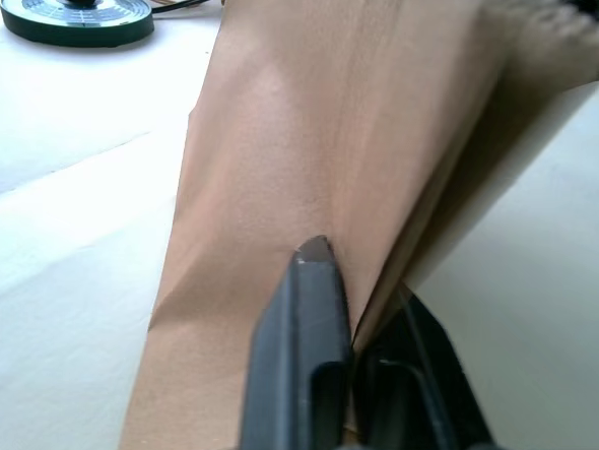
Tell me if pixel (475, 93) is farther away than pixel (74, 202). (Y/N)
N
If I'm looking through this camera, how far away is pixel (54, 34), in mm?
approx. 302 millimetres
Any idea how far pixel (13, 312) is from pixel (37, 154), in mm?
approx. 101 millimetres
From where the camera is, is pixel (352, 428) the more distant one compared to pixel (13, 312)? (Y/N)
N
